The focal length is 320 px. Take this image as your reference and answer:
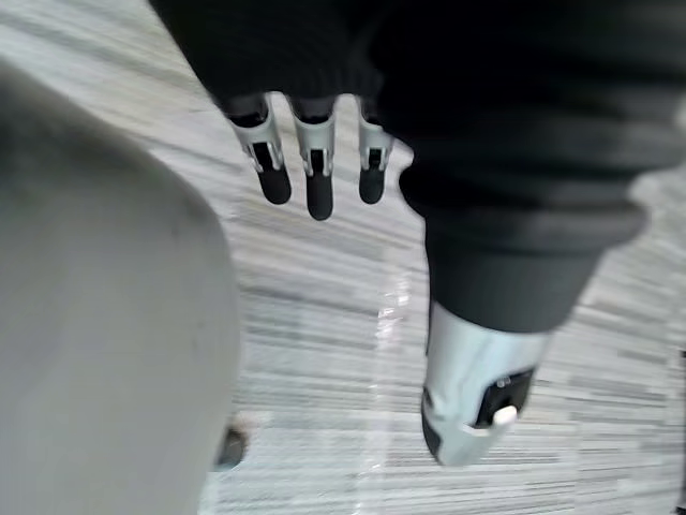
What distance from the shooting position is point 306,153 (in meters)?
0.179

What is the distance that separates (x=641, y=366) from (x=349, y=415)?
3.534 feet

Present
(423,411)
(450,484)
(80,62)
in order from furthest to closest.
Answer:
(450,484) > (80,62) > (423,411)

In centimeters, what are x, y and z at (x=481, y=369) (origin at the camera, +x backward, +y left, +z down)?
(-7.2, -2.8, 2.3)

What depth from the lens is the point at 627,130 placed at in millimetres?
53

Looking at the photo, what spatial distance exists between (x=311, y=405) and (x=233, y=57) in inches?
23.71

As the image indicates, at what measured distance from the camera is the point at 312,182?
0.645ft

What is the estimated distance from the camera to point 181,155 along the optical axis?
1.775 ft

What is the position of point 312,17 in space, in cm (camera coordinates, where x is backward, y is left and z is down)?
(-6.6, 0.8, -5.0)

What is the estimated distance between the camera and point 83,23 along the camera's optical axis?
468 mm

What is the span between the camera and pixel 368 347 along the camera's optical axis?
2.165 ft

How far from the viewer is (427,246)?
7.4cm

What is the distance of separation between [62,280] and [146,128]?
0.475 meters

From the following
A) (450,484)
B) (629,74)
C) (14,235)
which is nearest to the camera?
(629,74)

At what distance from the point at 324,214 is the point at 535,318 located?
0.554 feet

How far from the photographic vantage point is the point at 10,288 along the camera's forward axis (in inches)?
4.83

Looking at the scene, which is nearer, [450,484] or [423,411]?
[423,411]

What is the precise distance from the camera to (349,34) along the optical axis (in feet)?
0.217

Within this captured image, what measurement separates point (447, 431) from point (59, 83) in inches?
25.50

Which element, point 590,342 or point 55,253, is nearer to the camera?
point 55,253

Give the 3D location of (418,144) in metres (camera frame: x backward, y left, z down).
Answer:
(-0.064, -0.013, -0.024)

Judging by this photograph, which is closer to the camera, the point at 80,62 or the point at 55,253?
the point at 55,253

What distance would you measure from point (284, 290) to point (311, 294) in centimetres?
5.2
